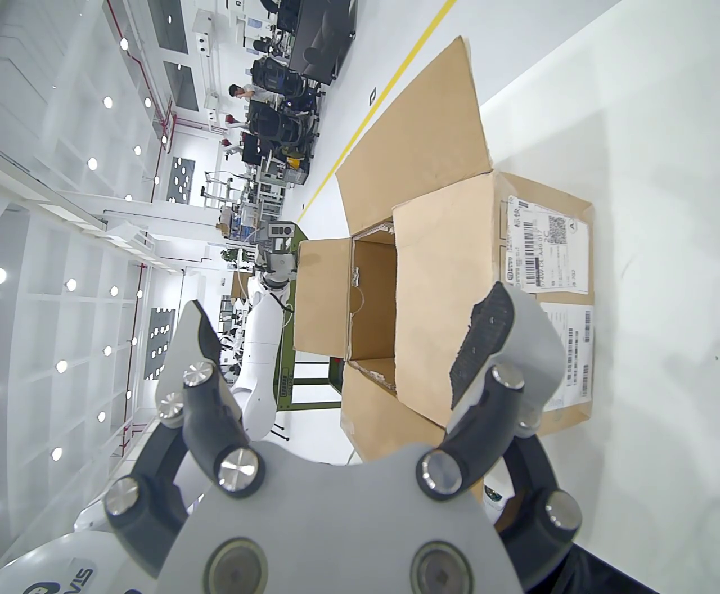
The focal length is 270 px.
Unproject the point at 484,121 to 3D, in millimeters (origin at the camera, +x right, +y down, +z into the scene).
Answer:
(219, -268, 417)

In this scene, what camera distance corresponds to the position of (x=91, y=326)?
4998 mm

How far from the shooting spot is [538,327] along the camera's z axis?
0.080 m

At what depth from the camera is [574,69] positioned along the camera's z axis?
28.5 centimetres

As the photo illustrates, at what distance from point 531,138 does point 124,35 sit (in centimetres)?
690.9

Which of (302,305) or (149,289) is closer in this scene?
(302,305)

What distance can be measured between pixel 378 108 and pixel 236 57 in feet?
14.322

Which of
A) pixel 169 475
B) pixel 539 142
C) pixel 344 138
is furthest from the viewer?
pixel 344 138

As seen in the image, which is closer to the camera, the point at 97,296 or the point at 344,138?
the point at 344,138

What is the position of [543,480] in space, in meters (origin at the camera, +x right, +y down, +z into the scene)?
(0.052, 0.053, 0.066)

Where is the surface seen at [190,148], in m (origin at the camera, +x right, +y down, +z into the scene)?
(-3.683, -3.199, 6.048)

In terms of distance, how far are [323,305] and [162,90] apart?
25.300 ft

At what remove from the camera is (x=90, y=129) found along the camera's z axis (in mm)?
4117

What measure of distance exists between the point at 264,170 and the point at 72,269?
12.599ft

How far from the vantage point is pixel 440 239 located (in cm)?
26.3

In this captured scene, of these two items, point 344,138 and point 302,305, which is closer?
point 302,305

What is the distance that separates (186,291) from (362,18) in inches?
254.47

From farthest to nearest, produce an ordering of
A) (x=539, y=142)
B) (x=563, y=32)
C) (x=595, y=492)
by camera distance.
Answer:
1. (x=563, y=32)
2. (x=539, y=142)
3. (x=595, y=492)

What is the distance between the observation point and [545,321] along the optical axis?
8.1 centimetres

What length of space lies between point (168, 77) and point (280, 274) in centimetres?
764.6

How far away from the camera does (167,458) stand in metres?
0.069

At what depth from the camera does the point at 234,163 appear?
5696 millimetres

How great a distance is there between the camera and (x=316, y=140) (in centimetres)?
393.6
